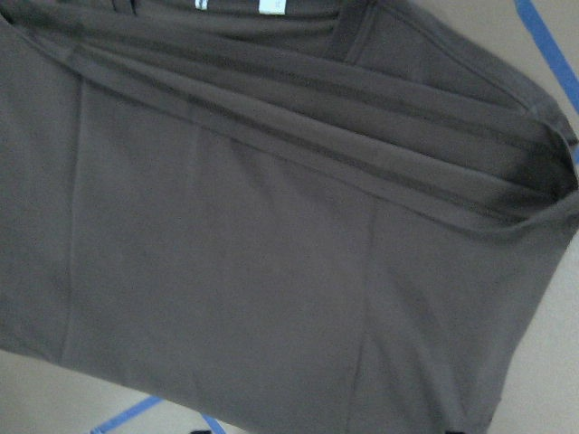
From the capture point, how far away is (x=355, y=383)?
352mm

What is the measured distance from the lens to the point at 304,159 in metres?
0.32

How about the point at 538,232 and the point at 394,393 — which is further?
the point at 394,393

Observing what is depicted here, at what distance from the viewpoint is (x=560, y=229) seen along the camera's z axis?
29.3 centimetres

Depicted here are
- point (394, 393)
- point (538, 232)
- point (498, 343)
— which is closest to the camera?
point (538, 232)

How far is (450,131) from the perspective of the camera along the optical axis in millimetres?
295

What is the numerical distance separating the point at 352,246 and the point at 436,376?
0.12 m

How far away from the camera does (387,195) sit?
1.034ft

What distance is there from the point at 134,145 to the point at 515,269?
12.35 inches

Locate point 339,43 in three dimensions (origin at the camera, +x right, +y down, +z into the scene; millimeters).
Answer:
(35, -123, 298)

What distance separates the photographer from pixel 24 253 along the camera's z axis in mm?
402

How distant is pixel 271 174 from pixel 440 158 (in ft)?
0.41

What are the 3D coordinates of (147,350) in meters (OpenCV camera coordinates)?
(-0.135, 0.127, 0.393)

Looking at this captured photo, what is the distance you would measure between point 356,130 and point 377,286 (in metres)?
0.12

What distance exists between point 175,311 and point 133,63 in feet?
0.70

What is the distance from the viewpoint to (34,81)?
0.35 metres

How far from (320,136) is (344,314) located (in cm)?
14.4

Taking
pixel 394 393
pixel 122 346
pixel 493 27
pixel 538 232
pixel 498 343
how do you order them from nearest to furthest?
pixel 493 27 → pixel 538 232 → pixel 498 343 → pixel 394 393 → pixel 122 346

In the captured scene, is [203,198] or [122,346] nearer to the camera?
[203,198]

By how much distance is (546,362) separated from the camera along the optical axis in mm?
316

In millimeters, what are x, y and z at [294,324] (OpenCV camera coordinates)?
(3, 92, 353)

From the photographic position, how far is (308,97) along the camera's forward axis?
311 mm
